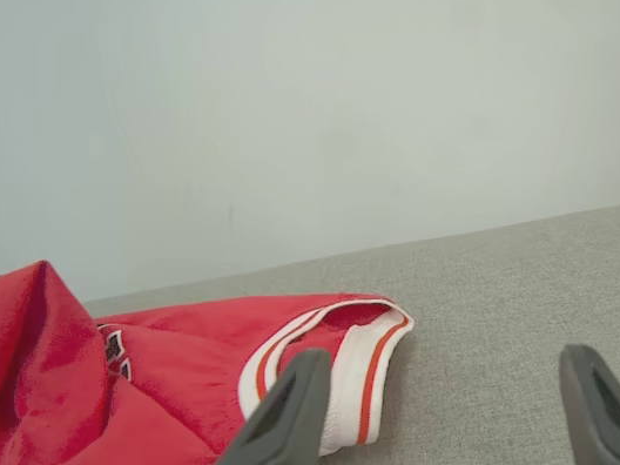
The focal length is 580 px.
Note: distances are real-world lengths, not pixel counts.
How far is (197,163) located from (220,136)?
0.127 feet

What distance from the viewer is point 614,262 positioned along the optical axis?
34.8 centimetres

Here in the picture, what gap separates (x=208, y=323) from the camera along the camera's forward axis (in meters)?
0.306

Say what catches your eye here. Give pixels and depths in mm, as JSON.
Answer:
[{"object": "garment", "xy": [6, 412], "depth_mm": 270}]

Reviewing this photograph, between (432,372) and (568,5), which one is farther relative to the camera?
(568,5)

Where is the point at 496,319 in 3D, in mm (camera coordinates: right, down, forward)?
(104, 47, 314)

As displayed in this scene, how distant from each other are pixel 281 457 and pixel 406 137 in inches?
22.80

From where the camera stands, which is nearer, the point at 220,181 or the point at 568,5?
the point at 568,5

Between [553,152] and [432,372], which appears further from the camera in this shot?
[553,152]

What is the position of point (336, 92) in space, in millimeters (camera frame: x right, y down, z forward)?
(30, -141, 634)

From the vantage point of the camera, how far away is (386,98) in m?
0.629

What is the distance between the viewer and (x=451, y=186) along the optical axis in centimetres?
64.5

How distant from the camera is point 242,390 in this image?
0.773ft

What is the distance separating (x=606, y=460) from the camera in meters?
0.070

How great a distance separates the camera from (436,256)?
424mm

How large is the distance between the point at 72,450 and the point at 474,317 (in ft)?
0.676

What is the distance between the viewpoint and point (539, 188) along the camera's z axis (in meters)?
0.632

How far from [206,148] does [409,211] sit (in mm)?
220
